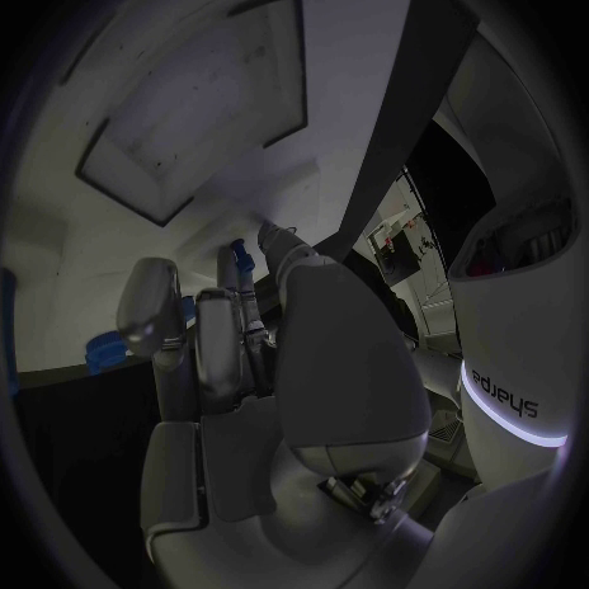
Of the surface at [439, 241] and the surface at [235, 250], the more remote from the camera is the surface at [439, 241].
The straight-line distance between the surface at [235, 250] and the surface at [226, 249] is 7 mm.
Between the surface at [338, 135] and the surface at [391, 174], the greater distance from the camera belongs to the surface at [391, 174].
